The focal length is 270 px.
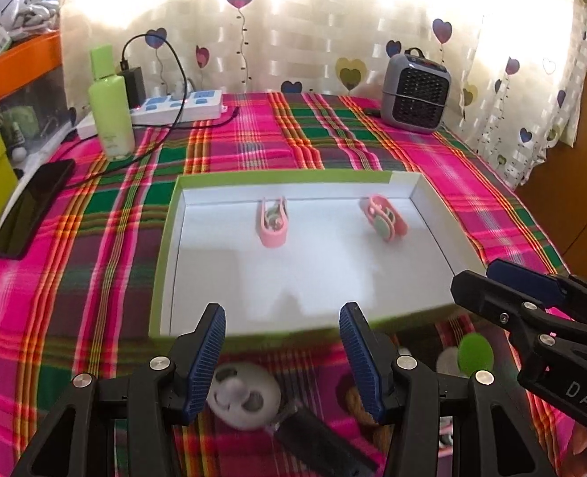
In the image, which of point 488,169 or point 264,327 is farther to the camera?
point 488,169

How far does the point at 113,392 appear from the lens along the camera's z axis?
0.060 m

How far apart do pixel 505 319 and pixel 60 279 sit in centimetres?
31.1

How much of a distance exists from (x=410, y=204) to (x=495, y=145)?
759 millimetres

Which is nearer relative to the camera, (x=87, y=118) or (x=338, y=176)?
(x=338, y=176)

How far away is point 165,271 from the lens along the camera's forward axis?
0.170m

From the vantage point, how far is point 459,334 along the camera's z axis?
18.0 cm

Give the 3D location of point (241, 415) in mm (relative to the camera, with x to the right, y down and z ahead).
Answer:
(-26, 92, 120)

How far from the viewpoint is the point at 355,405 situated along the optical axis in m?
0.137

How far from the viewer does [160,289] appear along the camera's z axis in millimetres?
155

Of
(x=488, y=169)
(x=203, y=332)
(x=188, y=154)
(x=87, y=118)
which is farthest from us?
(x=488, y=169)

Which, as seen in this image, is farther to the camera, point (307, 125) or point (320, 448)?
point (307, 125)

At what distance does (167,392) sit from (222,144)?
0.306 meters

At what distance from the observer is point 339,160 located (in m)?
0.317

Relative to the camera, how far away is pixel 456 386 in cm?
6.6

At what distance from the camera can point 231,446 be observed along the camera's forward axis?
0.399ft

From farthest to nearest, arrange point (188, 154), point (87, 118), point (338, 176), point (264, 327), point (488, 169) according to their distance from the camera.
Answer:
1. point (488, 169)
2. point (87, 118)
3. point (188, 154)
4. point (338, 176)
5. point (264, 327)

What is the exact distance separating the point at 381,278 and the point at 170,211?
17.3 centimetres

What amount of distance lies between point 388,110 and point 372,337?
41.4 centimetres

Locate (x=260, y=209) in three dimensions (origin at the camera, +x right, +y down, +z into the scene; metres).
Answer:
(-0.030, -0.026, 0.247)

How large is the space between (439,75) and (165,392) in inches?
19.40

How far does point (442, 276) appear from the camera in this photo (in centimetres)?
21.7

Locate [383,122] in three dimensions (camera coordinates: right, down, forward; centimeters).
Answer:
(15.9, -20.1, 43.2)
